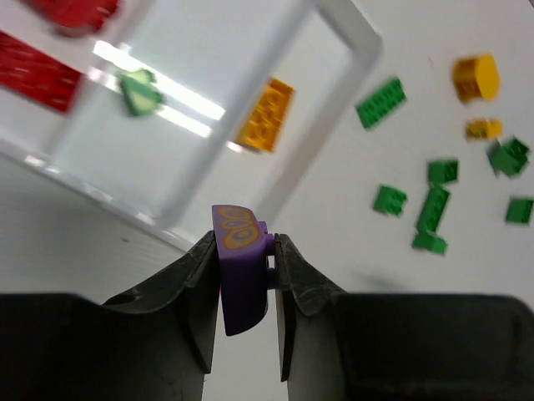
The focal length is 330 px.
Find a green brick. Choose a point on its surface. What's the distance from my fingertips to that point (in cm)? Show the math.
Where the fingertips would meet: at (249, 240), depth ≈ 14.9 cm
Green brick: at (390, 96), depth ≈ 37.1 cm
Forward = object depth - fingertip depth = 37.1 - 14.9 = 22.2 cm
Right of the fingertips ≈ 15.3 cm
Down from the fingertips ≈ -13.9 cm
Straight-line distance = √(forward² + right² + down²) = √(22.2² + 15.3² + (-13.9)²) = 30.3 cm
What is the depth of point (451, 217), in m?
0.491
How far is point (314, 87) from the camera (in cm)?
33.9
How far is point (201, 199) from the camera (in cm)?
31.2
